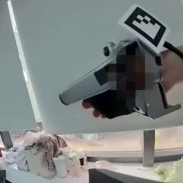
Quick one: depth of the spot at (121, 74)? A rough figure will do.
6 inches
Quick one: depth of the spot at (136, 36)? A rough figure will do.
6 inches
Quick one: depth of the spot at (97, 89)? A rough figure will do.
6 inches
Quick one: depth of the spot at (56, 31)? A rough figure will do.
32 inches
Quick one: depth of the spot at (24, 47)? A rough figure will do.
35 inches
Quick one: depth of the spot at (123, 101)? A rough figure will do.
7 inches
